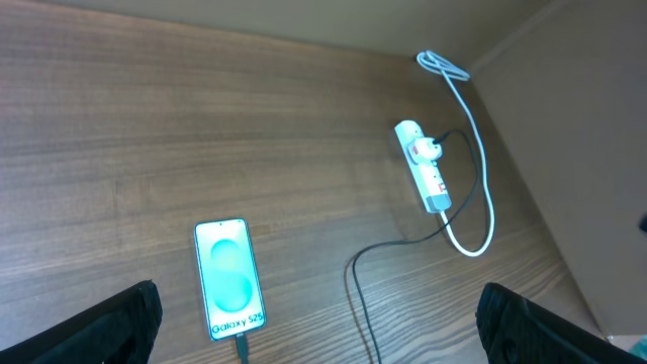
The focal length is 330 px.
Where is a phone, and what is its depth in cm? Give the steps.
Pixel: (235, 308)
Edges: (219, 220), (238, 332)
Span in pixels = √((238 − 219)² + (332 − 220)²) = 114 px
Physical span ≈ 14.4 cm
Depth = focal length × physical span ÷ span in pixels = 330 × 14.4 ÷ 114 = 41.7 cm
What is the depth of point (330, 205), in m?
0.551
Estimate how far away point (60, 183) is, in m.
0.379
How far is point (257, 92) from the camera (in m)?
0.574
